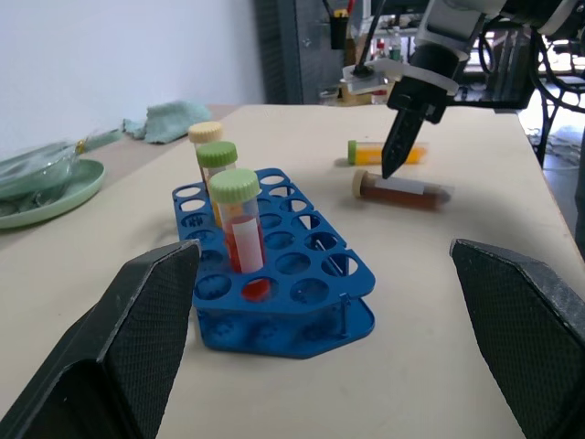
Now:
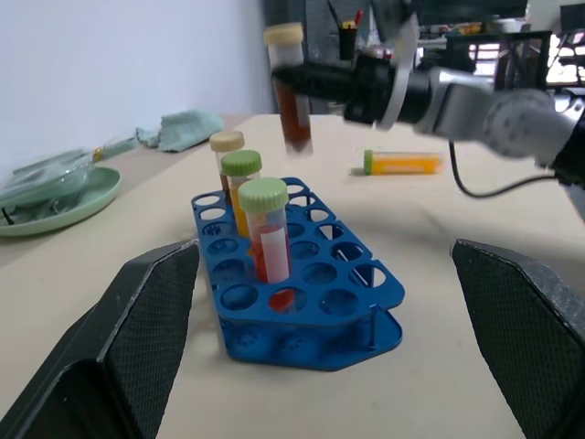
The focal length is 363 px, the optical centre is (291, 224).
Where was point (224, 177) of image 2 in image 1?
[201, 169]
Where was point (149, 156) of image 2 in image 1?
[135, 148]
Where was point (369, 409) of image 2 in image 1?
[338, 395]
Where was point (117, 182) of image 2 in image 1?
[101, 174]
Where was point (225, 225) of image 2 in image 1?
[205, 216]
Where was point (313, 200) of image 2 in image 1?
[292, 191]
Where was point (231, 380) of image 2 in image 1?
[205, 369]
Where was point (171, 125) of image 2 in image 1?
[157, 117]
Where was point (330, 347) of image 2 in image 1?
[303, 335]
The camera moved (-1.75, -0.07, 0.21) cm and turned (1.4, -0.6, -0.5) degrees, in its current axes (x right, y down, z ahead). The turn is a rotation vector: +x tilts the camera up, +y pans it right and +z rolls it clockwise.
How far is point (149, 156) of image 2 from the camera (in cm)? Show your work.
Same point in image 1: (135, 148)
Lens distortion: small
With the camera's turn undone = (135, 148) rotated by (-1.4, 0.6, 0.5) degrees = (141, 156)
Shift in x = 141 - 149 = -8 px, too small to triangulate
Depth ~ 71.3 cm
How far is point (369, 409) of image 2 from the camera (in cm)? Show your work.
Same point in image 1: (338, 395)
Lens distortion: small
With the camera's turn undone = (338, 395) rotated by (-1.4, 0.6, 0.5) degrees = (341, 407)
Shift in x = 341 - 369 = -28 px
Pixels from centre = 341 - 291 = 50 px
Depth = (focal length * move right - pixels from centre * move ahead) / shift = (363 * (-1.75) - 50 * 0.21) / (-28) = (-635.25 - 10.5) / (-28) = -645.75 / (-28) = 23.1 cm
